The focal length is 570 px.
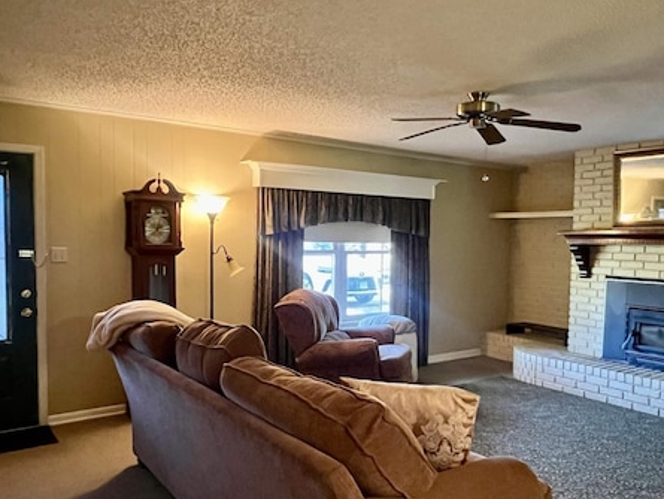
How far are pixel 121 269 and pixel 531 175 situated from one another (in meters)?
4.64

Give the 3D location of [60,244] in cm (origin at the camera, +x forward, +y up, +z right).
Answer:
(419, 3, -192)

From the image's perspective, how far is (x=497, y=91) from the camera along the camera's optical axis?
3.47 metres

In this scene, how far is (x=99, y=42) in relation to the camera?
285 centimetres

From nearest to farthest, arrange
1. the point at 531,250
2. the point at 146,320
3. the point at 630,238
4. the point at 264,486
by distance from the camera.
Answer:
1. the point at 264,486
2. the point at 146,320
3. the point at 630,238
4. the point at 531,250

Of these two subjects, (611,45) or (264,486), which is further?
(611,45)

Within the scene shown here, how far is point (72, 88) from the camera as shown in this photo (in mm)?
3714

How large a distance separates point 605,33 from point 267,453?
2.24 meters

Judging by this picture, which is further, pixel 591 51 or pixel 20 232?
pixel 20 232

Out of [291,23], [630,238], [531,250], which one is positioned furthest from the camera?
[531,250]

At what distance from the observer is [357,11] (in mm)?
2346

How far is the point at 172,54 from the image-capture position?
2.99 m

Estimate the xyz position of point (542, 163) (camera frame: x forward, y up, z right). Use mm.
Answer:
(6425, 989, 2433)

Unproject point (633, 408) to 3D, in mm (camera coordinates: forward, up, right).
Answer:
(4461, -1309, 2482)

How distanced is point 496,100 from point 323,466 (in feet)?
9.39

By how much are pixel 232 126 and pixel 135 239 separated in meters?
1.23

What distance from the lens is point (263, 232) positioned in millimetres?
5020

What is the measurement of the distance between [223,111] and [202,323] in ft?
6.58

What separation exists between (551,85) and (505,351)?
12.4 feet

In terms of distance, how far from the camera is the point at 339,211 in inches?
214

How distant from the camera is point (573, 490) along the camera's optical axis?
2.98 m

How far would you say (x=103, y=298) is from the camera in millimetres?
4339

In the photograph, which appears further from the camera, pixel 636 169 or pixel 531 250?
pixel 531 250
